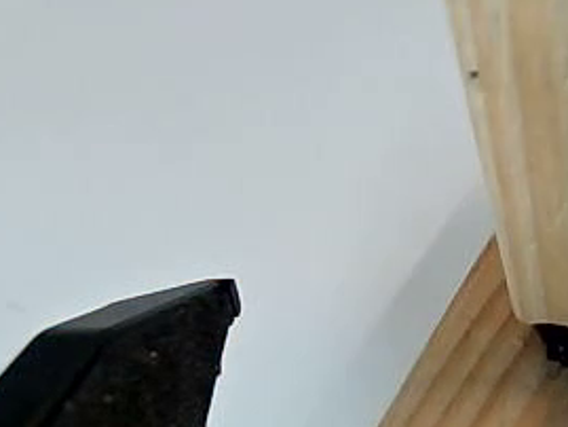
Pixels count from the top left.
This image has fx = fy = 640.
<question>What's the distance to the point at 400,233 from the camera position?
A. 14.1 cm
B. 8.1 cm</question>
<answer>A</answer>
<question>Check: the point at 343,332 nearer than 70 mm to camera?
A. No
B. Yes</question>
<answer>A</answer>
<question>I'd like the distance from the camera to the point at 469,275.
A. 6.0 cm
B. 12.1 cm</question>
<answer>B</answer>
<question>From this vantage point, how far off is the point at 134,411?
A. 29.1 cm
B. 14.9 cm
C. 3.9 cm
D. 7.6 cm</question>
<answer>D</answer>
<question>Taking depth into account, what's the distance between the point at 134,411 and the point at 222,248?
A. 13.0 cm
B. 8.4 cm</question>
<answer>B</answer>
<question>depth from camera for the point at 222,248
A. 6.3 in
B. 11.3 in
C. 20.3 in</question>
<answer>A</answer>
